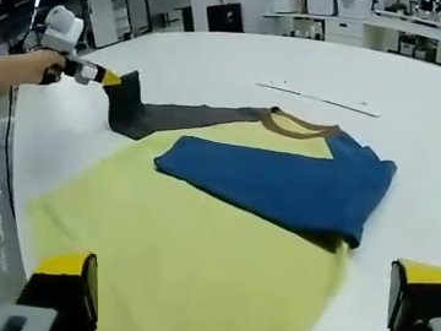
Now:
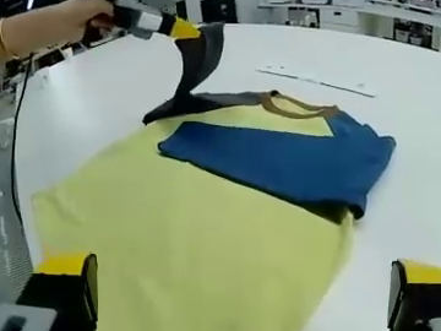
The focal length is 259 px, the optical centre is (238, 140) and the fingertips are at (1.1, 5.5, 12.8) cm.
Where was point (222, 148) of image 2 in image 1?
[219, 167]
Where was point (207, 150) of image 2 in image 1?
[204, 168]
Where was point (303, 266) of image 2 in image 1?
[295, 295]
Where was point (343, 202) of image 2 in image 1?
[339, 232]
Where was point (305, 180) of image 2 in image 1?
[302, 206]
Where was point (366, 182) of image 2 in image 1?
[364, 209]
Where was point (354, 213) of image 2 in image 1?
[349, 244]
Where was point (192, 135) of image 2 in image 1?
[190, 151]
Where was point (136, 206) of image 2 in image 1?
[130, 223]
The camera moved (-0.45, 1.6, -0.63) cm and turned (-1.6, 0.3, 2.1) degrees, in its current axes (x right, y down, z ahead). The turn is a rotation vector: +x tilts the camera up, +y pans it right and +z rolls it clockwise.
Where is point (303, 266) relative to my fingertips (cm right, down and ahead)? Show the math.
Match in image 1: (295, 295)
Lens distortion: too large to triangulate
Depth by eye ≈ 19.4 cm
Right of the camera ≈ 5.4 cm
Down from the camera ≈ 10.6 cm
From the fingertips = (right, down, depth) - fingertips = (5.4, 10.6, 19.4) - (1.1, 5.5, 12.8) = (4.3, 5.1, 6.6) cm
Between the fingers? no
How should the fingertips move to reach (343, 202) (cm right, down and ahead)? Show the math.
Match in image 1: (339, 232)
Lens distortion: too large to triangulate
Depth by eye ≈ 22.8 cm
Right of the camera ≈ 10.0 cm
Down from the camera ≈ 6.0 cm
From the fingertips = (right, down, depth) - fingertips = (10.0, 6.0, 22.8) - (1.1, 5.5, 12.8) = (8.9, 0.5, 10.0) cm
Between the fingers? no
